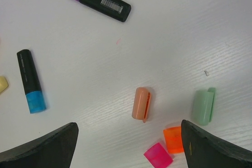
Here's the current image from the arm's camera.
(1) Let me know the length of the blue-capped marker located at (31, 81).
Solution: 10.4 cm
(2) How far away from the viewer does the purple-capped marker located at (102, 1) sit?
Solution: 23.6 cm
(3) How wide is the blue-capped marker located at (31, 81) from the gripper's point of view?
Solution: 2.5 cm
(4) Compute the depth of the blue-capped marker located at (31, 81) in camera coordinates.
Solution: 28.4 cm
